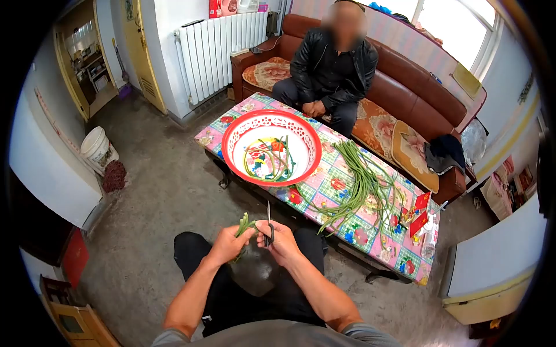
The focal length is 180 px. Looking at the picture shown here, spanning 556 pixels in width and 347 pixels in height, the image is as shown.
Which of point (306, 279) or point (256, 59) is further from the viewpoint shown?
point (256, 59)

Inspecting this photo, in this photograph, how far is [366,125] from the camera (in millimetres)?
1105

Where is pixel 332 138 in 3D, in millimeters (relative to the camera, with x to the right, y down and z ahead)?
(245, -171, 814)

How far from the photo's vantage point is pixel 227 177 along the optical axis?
107.5 cm

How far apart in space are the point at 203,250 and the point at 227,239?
0.20 meters

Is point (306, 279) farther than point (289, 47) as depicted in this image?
No

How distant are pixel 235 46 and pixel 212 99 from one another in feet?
1.93

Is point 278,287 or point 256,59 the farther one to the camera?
point 256,59

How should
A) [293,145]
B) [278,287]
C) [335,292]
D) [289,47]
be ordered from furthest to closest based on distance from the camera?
[289,47]
[293,145]
[278,287]
[335,292]

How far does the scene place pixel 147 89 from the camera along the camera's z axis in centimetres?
126.3

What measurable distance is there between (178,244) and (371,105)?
1.57 m

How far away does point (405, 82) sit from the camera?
3.369ft

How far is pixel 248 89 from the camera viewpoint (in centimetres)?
135.0

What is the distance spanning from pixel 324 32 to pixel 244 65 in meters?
0.86

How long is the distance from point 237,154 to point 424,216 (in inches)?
31.11

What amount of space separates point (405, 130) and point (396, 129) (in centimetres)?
10.2

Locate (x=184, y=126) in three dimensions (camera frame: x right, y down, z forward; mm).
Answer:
(-856, -423, 1381)

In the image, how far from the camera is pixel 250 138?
72.8 centimetres

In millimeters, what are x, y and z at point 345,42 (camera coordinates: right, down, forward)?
(368, -752, 762)

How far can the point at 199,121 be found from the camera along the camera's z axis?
1444 millimetres

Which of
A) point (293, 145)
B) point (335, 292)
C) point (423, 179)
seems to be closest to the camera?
point (335, 292)

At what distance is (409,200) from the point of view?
2.266 ft

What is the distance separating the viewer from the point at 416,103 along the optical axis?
107.4 centimetres
